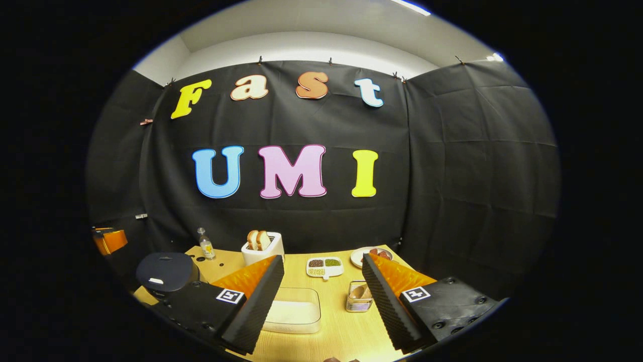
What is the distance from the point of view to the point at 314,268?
60.2cm

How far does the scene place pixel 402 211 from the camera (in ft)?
3.380

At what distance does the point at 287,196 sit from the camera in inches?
33.10

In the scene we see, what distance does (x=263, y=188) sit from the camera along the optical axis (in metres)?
0.814

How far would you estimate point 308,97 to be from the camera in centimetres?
87.5

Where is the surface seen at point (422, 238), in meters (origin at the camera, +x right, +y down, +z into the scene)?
(0.681, 0.408, 0.887)

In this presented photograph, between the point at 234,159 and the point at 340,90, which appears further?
the point at 340,90

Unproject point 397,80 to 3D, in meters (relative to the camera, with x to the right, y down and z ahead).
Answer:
(0.706, -1.108, 1.072)

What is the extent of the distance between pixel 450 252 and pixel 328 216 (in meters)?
0.833

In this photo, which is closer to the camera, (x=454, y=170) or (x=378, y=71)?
(x=454, y=170)

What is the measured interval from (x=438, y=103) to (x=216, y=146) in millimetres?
1500

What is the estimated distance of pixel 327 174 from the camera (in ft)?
2.936

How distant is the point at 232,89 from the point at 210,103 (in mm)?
182

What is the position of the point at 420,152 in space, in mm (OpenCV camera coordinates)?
(707, -267, 978)

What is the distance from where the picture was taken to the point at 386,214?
39.08 inches

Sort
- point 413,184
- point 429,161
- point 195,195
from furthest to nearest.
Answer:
point 413,184, point 429,161, point 195,195

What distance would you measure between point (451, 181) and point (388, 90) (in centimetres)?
94.1

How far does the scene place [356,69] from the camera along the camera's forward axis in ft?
3.209

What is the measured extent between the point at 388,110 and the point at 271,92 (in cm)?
83.7

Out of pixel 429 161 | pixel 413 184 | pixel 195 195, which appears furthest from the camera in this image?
pixel 413 184

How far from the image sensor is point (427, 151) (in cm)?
92.3

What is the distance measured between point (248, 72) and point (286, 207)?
3.565 feet

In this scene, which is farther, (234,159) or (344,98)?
(344,98)
